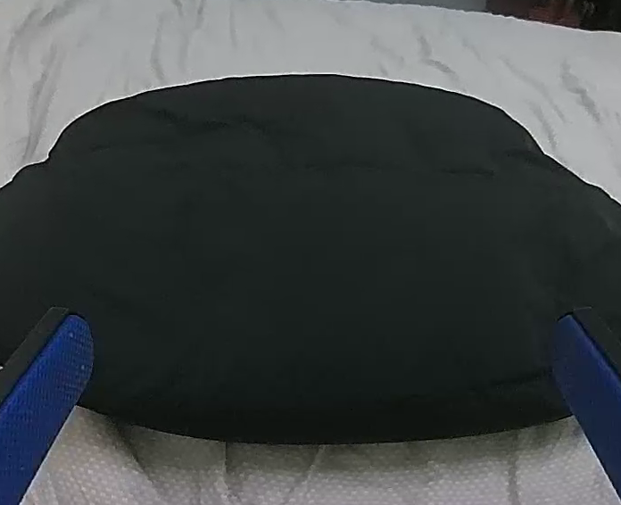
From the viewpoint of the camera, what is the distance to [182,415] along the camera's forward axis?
1.015 ft

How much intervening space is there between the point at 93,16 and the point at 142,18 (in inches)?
3.72

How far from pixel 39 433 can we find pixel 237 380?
21.5cm

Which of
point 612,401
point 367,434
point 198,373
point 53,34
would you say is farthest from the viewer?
point 53,34

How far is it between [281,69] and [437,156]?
0.484 meters

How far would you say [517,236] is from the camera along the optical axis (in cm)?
36.6

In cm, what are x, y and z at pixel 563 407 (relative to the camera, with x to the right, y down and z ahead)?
(17.7, 11.7, 35.4)

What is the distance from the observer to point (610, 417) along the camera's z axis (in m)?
0.085

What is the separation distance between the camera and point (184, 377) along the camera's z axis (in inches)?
11.75

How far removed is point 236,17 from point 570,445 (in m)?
0.899

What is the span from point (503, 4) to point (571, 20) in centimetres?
39.1

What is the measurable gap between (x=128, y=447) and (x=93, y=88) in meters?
0.547

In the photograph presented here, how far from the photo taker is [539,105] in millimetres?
801

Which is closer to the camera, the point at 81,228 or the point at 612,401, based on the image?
the point at 612,401

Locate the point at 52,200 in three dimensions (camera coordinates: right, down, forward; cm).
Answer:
(-17.7, -3.0, 34.8)

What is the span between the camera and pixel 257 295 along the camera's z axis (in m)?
0.316

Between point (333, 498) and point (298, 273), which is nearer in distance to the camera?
point (298, 273)

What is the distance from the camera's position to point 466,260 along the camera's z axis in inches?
13.66

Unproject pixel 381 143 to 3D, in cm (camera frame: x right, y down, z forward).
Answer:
(5.4, -8.2, 41.0)

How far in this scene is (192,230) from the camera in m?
0.333

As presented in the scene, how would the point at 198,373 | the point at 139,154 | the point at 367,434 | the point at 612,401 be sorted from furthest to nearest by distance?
the point at 139,154 → the point at 367,434 → the point at 198,373 → the point at 612,401

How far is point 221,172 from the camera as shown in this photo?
1.201 ft
